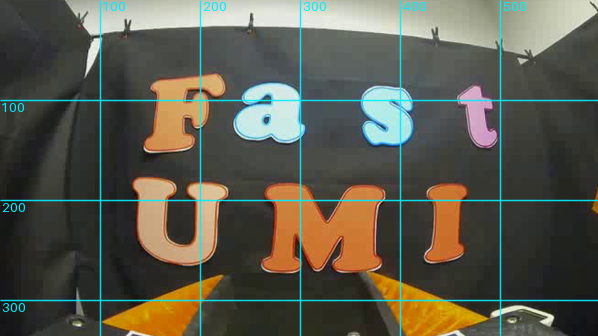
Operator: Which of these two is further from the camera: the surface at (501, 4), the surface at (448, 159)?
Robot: In terms of distance to the camera, between the surface at (501, 4) and the surface at (448, 159) the larger belongs to the surface at (501, 4).
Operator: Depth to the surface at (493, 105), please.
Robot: Seen from the camera, the surface at (493, 105) lies at a depth of 76.1 cm.
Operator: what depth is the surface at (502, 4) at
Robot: The depth at the surface at (502, 4) is 129.9 cm.
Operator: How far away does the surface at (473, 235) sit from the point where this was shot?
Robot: From the lens, the surface at (473, 235) is about 69.0 cm away.
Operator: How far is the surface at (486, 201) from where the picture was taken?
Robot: The camera sees the surface at (486, 201) at a depth of 70.4 cm.
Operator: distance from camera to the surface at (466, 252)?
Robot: Looking through the camera, the surface at (466, 252) is about 68.6 cm away.
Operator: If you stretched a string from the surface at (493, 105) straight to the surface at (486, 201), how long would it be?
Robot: Between the surface at (493, 105) and the surface at (486, 201), the distance is 34.4 cm.
